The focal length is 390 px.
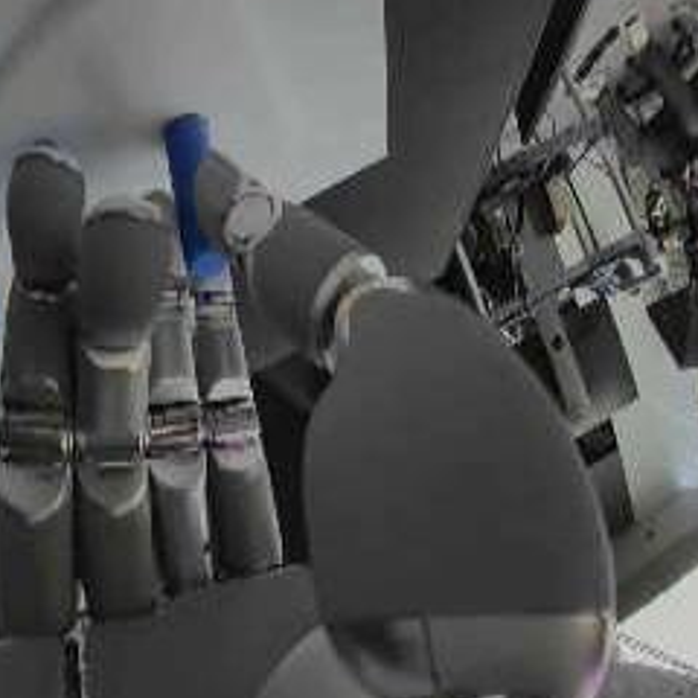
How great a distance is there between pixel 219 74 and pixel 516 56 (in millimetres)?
165

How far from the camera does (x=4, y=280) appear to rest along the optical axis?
135 mm

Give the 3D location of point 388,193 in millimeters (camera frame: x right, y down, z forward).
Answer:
(30, -90, 280)

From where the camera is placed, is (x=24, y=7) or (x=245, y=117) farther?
(x=245, y=117)

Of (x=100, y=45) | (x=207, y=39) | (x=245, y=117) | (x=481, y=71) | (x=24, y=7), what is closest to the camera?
(x=24, y=7)

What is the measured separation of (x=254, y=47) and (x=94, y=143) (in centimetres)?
6.1

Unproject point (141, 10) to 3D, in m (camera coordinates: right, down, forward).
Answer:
(-0.053, -0.074, 0.080)

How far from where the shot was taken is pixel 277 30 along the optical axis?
0.11m

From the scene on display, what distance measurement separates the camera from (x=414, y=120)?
0.21 m

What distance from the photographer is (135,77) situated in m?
0.10

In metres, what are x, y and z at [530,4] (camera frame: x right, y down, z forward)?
(0.093, -0.130, 0.153)

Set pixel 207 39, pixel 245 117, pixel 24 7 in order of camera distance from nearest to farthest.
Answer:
pixel 24 7 → pixel 207 39 → pixel 245 117

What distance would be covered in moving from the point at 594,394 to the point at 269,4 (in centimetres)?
129.1

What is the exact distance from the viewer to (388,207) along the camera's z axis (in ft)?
0.99

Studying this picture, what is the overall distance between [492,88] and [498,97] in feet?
0.04

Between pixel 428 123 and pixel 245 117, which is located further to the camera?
pixel 428 123

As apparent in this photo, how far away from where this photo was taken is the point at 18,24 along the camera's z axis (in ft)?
0.20

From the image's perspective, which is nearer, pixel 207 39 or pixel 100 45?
pixel 100 45

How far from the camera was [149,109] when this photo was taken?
110 mm

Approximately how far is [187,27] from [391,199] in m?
0.21

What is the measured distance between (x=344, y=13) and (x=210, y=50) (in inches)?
1.90

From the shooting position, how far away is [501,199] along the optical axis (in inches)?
46.86

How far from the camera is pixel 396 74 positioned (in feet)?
0.55
